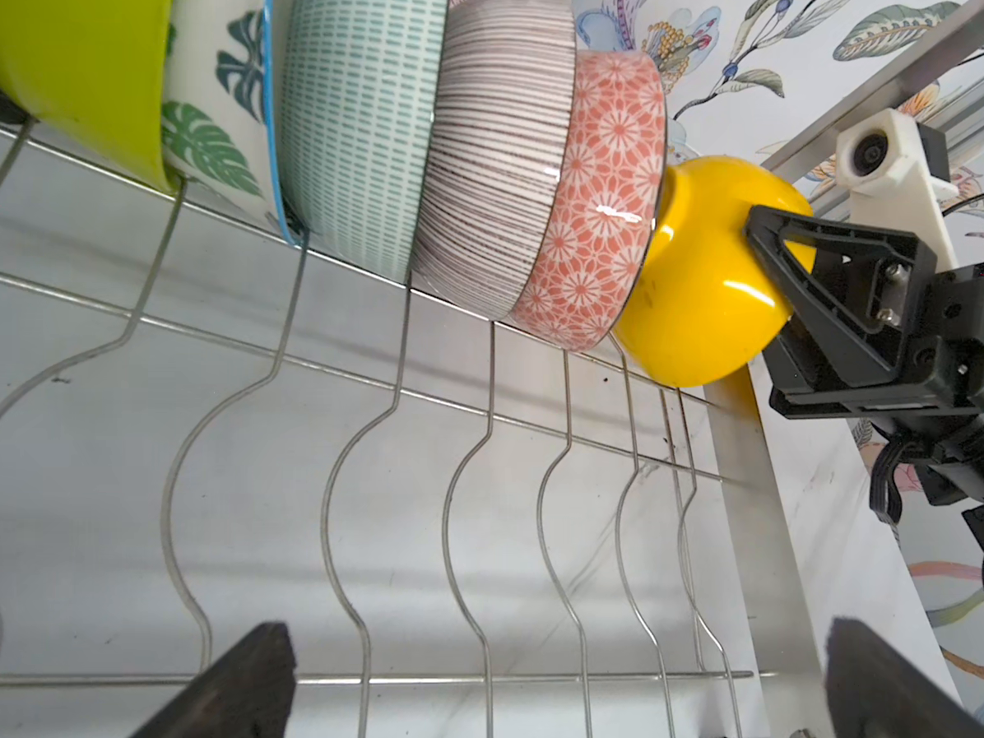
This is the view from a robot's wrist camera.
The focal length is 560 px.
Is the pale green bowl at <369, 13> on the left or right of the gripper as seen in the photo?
Left.
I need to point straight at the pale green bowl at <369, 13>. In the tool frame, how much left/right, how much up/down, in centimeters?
Left: 4.7 cm and up: 9.4 cm.
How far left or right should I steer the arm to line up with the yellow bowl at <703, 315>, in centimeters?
Right: 6.3 cm.
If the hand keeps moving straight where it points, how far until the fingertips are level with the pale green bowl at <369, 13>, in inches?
3.9 in.
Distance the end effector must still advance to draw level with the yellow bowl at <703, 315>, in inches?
6.0 in.
